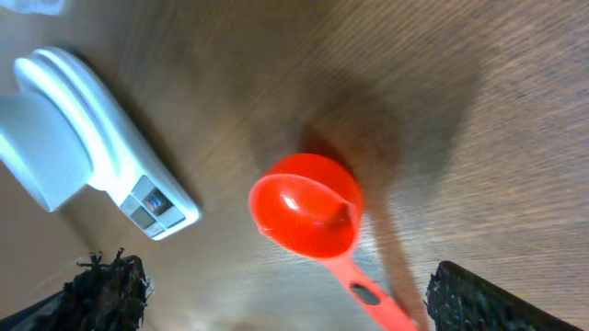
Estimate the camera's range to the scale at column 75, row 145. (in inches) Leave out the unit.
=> 10.9
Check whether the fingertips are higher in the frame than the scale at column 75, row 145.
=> nope
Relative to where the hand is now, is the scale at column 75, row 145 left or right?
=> left
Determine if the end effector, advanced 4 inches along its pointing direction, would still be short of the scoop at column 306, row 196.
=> nope
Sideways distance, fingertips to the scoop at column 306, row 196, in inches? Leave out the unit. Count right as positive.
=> +0.3
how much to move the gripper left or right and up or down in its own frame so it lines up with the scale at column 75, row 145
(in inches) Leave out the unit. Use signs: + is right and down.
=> (-8.0, +1.1)
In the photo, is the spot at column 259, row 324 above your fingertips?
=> nope
